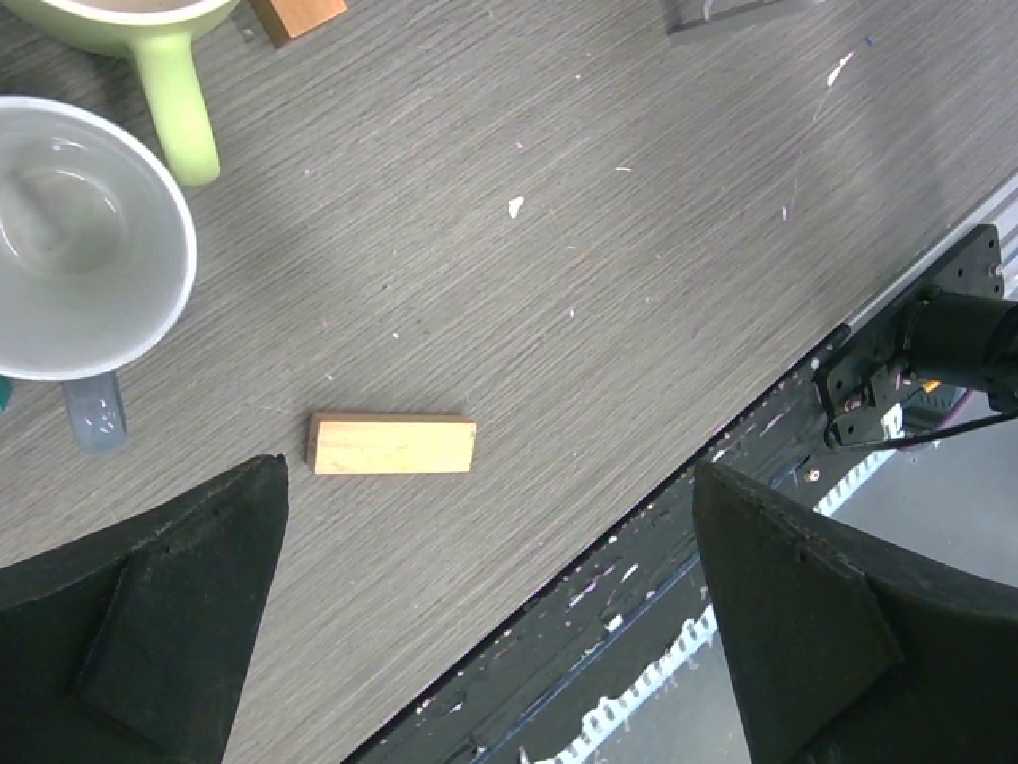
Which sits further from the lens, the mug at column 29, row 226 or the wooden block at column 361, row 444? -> wooden block
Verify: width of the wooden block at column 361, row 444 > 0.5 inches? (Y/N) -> Y
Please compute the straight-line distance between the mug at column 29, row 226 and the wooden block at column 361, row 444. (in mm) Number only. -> 145
